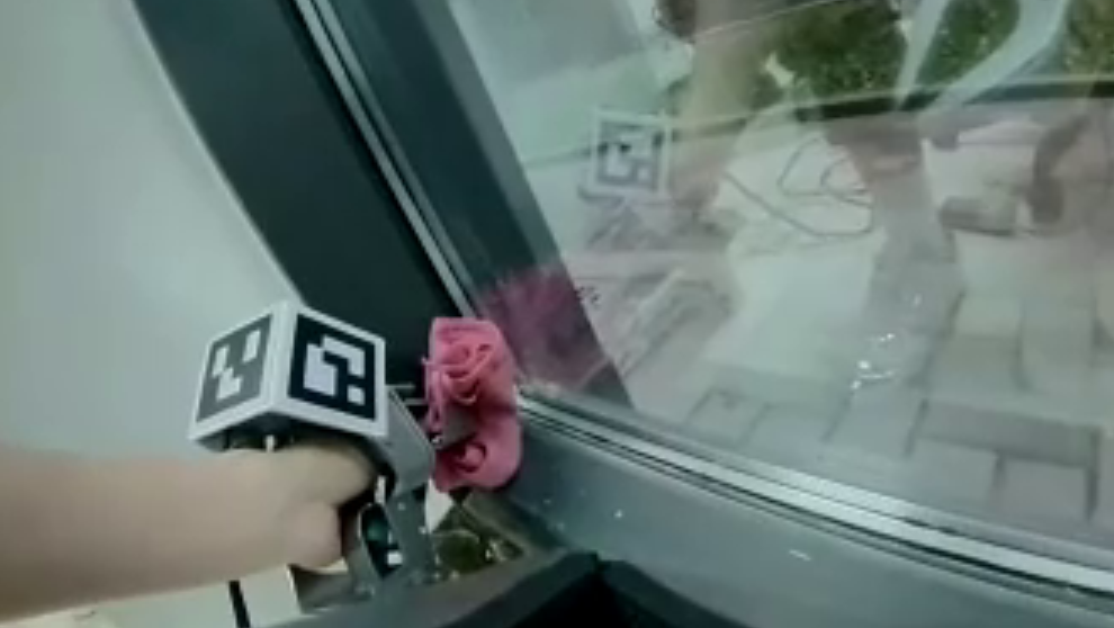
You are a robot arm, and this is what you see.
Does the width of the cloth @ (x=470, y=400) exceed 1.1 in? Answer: yes
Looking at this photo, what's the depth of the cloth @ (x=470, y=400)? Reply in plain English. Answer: From the viewpoint of this photo, the cloth @ (x=470, y=400) is 36.0 cm away.
